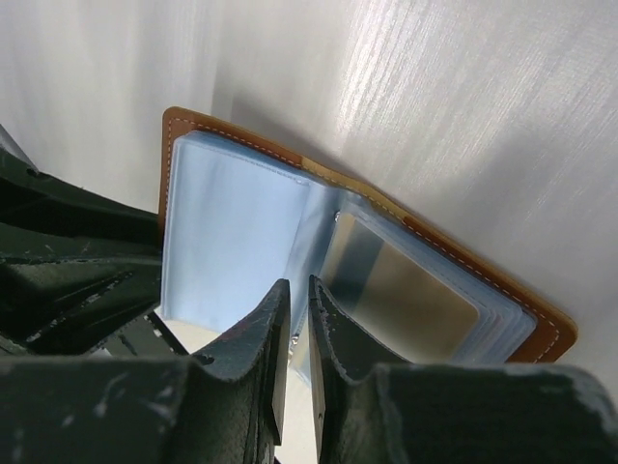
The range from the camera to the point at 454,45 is 10.2 cm.
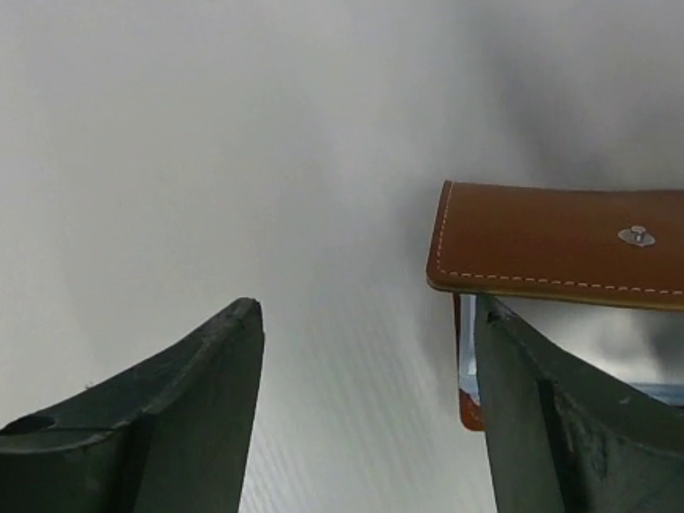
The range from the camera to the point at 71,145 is 23.9 cm.
